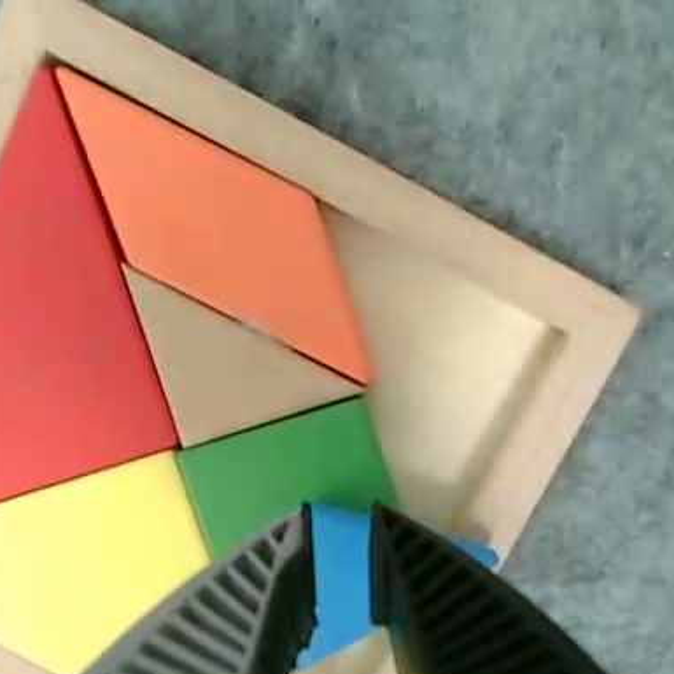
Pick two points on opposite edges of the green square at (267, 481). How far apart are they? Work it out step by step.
Physical span ≈ 3.5 cm
Opposite edges: (194, 505), (377, 447)
Span in pixels = sqrt((377 - 194)^2 + (505 - 447)^2) = 192 px
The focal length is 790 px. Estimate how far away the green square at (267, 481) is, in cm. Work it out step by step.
Depth = focal length * physical span / span in pixels = 790 * 3.5 / 192 = 14.4 cm
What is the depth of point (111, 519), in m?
0.144
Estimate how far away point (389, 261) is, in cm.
14.2
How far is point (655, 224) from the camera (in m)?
0.141
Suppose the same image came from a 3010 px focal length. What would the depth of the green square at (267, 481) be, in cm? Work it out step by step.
Depth = focal length * physical span / span in pixels = 3010 * 3.5 / 192 = 54.9 cm
